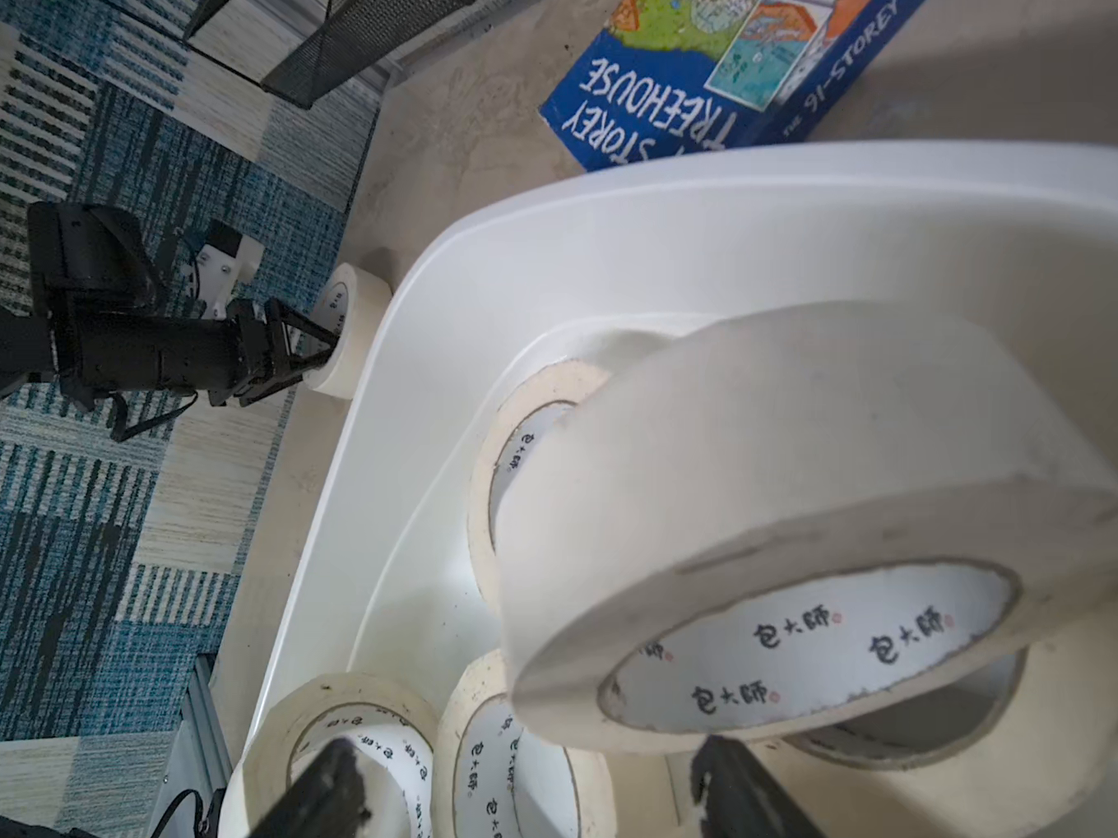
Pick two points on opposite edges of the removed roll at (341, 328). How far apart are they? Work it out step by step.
True size: about 10.9 cm
Edge pixels: (319, 392), (363, 271)
Apparent size = sqrt((363 - 319)^2 + (392 - 271)^2) = 129 px
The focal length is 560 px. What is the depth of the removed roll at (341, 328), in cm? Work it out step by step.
Depth = focal length * true size / apparent size = 560 * 10.9 / 129 = 47.3 cm
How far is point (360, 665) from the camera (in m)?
0.334
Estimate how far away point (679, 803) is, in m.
0.217
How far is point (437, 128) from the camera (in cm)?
52.9
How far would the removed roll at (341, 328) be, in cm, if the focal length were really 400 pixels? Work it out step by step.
Depth = focal length * true size / apparent size = 400 * 10.9 / 129 = 33.8 cm
